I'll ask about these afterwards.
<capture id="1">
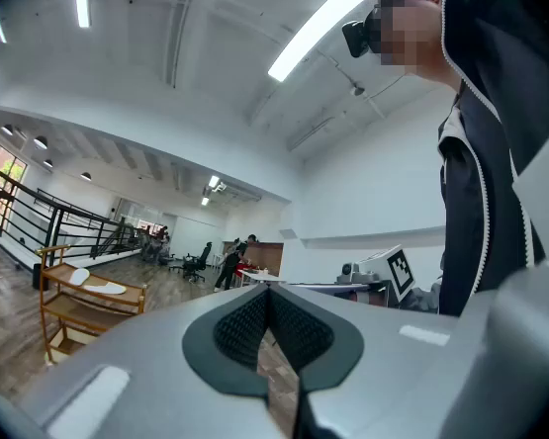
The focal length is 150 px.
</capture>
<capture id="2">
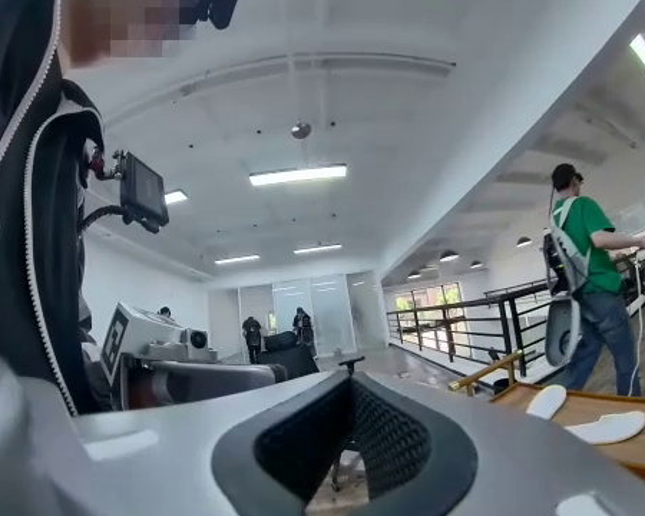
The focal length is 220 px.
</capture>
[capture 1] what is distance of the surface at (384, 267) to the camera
~0.19 m
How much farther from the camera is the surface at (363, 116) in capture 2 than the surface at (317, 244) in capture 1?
0.34 m
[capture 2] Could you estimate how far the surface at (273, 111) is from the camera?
~2.46 m
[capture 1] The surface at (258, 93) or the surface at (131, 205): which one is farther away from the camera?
the surface at (131, 205)
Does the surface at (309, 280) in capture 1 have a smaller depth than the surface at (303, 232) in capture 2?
yes
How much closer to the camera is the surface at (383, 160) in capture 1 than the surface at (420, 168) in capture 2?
1.42 m
